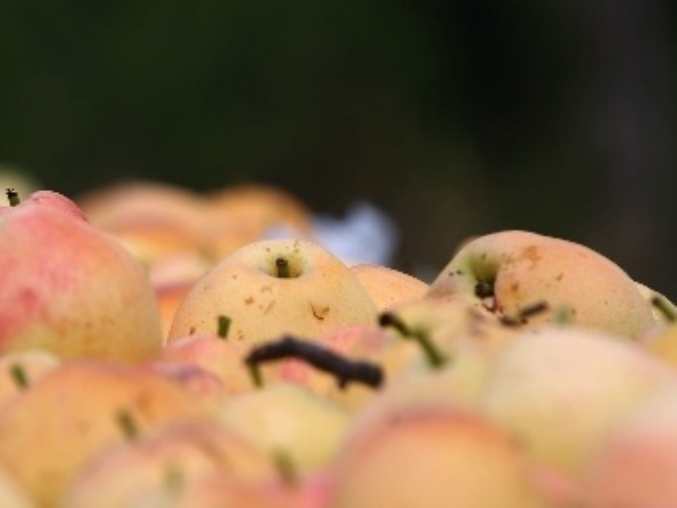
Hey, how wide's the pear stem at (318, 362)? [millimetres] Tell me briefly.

Roughly 6 mm.

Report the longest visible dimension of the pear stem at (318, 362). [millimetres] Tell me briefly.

Looks like 36 mm.

